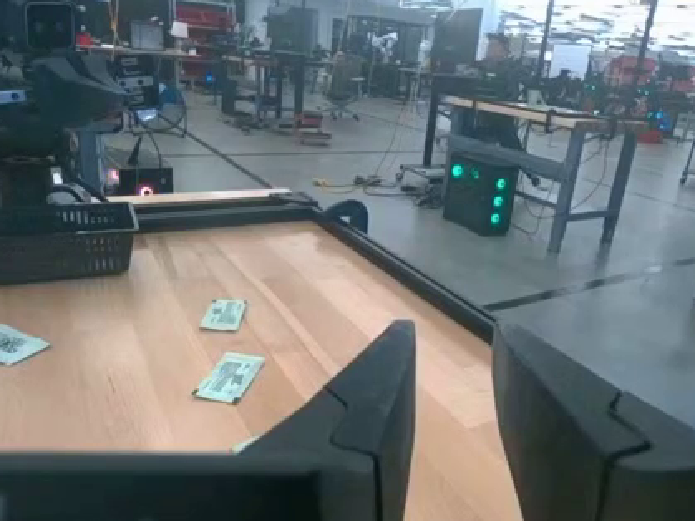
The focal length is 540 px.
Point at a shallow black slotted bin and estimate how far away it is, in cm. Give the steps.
Pixel: (35, 244)
Edges: (46, 207), (49, 280)
Apparent size = √((49 - 46)² + (280 - 207)²) = 73 px
Physical size ≈ 7.7 cm
Distance from the camera = focal length × physical size / apparent size = 540 × 7.7 / 73 = 57.0 cm
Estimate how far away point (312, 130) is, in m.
4.689
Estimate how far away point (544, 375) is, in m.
0.079
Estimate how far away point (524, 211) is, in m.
4.066
